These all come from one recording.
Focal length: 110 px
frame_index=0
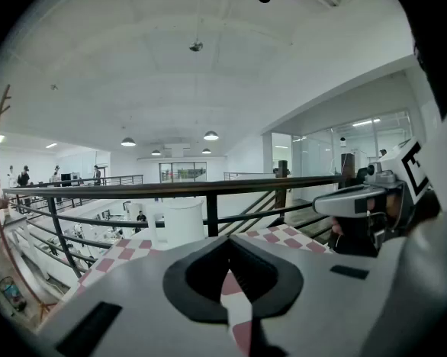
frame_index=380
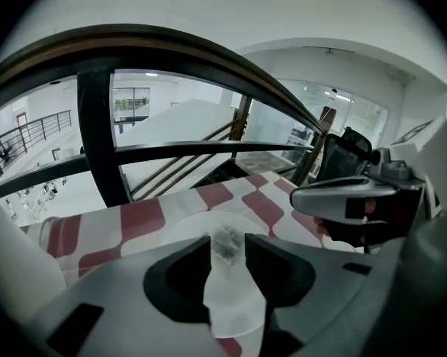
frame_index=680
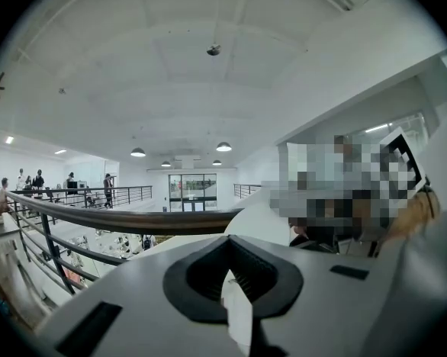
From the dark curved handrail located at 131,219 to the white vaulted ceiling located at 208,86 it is 3.32 metres.
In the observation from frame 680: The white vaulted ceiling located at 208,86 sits 2.49 metres from the camera.
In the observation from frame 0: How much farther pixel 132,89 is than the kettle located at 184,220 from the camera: 1.94 metres.
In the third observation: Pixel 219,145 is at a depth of 3.62 metres.
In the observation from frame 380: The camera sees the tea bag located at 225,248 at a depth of 0.13 metres.
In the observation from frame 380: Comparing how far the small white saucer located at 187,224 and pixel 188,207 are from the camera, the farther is pixel 188,207.
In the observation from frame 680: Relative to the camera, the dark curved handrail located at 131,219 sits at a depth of 0.33 metres.
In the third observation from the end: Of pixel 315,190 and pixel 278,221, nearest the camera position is pixel 278,221.
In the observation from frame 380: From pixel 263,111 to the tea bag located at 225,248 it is 4.27 metres.
